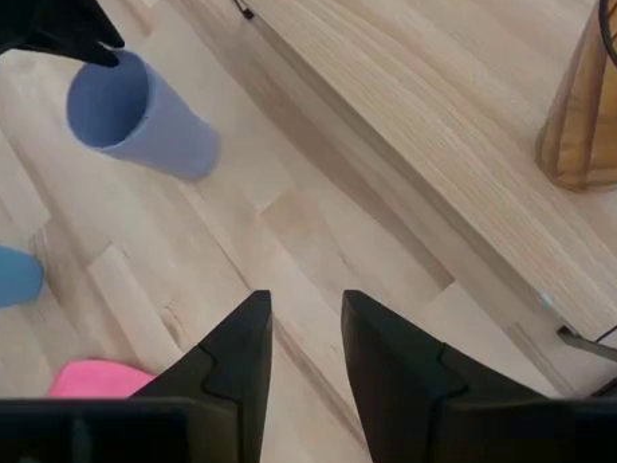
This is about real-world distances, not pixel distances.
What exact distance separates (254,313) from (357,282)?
289 millimetres

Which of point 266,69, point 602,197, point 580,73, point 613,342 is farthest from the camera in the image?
point 266,69

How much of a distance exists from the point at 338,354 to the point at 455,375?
0.311m

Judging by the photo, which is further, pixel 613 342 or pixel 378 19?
pixel 378 19

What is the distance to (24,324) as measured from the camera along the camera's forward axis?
450 mm

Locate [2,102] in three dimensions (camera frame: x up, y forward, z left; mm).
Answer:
(159, 504, 377)

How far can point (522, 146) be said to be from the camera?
315 millimetres

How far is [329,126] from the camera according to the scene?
39.8cm

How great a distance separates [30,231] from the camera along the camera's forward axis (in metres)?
0.466

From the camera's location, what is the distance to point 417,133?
0.334 metres

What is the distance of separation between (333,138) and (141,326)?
256 mm

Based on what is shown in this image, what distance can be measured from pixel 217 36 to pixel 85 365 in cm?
35.6

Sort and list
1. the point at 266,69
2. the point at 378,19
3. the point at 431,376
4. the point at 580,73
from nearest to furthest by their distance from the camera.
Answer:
1. the point at 431,376
2. the point at 580,73
3. the point at 378,19
4. the point at 266,69

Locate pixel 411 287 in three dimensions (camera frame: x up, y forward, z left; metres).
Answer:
(-0.046, 0.362, -0.082)

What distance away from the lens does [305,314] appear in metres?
0.379

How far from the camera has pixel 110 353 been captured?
0.419 meters

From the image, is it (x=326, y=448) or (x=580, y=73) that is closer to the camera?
(x=580, y=73)

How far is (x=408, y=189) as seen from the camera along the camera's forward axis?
1.225 ft

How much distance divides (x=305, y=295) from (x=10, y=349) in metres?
0.340

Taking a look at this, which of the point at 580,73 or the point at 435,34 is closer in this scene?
the point at 580,73

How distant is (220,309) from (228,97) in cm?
20.7

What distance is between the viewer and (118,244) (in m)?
0.434

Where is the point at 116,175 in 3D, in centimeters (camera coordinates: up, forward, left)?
(6.0, 44.7, 20.4)
